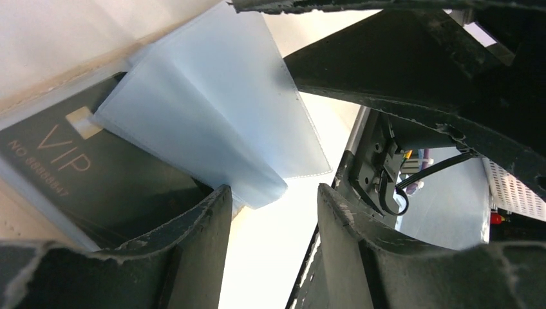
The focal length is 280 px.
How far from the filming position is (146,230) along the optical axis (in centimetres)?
12.6

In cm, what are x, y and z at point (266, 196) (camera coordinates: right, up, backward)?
(-0.6, -2.5, -16.9)

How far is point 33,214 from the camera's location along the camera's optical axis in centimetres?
10.2

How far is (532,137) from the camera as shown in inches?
3.26

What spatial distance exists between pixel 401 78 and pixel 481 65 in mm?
26

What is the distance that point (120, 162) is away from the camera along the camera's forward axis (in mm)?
120

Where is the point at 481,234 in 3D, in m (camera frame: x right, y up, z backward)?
(0.451, -0.173, -0.607)

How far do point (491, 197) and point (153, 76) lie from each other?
33.15 inches

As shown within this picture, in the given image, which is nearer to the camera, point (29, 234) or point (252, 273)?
point (29, 234)

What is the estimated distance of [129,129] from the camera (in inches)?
4.77

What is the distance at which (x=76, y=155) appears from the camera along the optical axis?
0.361 ft

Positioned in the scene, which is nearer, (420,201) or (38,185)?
(38,185)

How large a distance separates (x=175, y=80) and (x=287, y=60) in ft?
0.169

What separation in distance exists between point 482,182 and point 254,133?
696 millimetres

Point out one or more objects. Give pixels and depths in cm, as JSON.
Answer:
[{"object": "black VIP card", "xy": [97, 174], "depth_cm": 11.4}]

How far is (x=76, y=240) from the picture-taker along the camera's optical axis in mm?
109

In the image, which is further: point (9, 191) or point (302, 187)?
point (302, 187)

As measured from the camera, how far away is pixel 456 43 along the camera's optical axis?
0.334 feet
